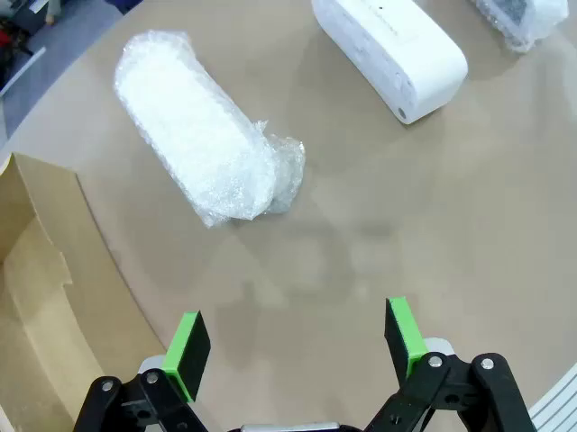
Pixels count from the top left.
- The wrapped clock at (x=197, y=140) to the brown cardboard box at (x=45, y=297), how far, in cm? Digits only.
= 27.1
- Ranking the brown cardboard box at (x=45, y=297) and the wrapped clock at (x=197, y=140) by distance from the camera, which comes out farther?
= brown cardboard box
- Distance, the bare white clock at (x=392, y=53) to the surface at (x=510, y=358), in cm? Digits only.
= 25.3
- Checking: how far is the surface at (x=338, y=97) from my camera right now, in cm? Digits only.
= 25.7
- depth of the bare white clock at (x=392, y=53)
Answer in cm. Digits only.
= 18.1
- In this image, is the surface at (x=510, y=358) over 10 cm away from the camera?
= yes
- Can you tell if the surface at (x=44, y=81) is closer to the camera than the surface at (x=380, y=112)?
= no
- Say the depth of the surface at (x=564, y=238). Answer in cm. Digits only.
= 21.4
